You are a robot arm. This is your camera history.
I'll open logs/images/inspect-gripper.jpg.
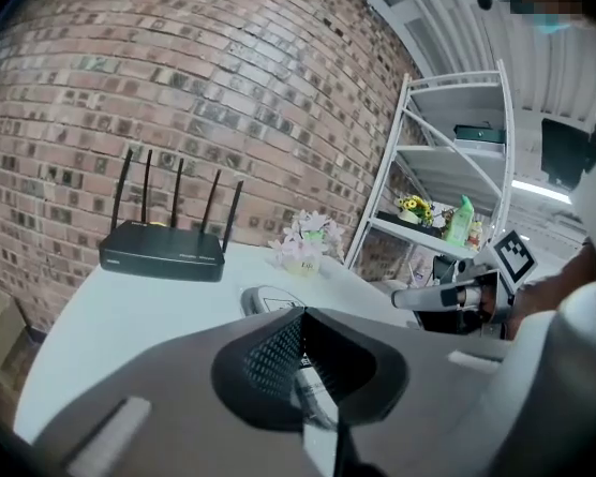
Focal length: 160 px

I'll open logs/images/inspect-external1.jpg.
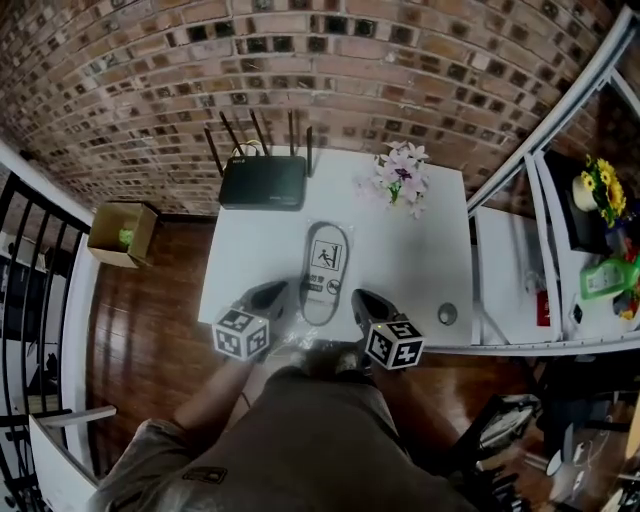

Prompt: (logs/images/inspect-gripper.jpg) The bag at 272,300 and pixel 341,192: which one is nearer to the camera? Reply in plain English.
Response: I'd say the bag at 272,300.

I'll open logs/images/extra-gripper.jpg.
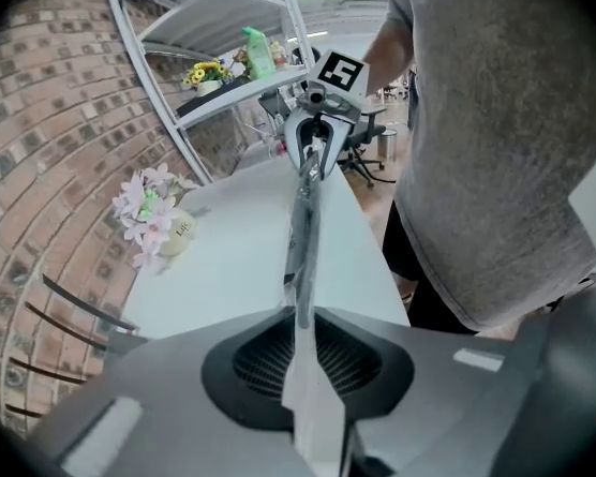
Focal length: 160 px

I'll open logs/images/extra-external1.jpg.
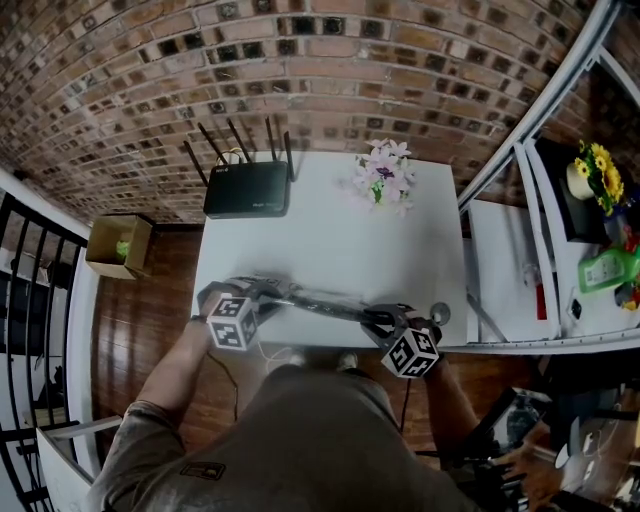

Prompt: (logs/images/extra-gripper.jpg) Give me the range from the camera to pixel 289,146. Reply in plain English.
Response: Roughly 8.7 inches from the viewpoint.

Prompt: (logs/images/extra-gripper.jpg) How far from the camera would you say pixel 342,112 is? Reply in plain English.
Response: Its depth is about 7.9 inches.

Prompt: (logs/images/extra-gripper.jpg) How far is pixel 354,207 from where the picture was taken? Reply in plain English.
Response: Around 11.5 inches.

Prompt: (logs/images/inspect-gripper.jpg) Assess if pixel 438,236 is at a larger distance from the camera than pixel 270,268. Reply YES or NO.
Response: YES

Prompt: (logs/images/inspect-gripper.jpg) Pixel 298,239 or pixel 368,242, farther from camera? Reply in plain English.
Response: Pixel 368,242, it's more distant.

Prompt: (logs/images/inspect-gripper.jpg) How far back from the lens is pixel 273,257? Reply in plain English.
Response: It's 22.2 inches away.

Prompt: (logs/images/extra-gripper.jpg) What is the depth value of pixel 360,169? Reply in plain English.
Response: About 56.9 inches from the camera.

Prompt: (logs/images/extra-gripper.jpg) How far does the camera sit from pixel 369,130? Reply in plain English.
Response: That's 41.3 inches.

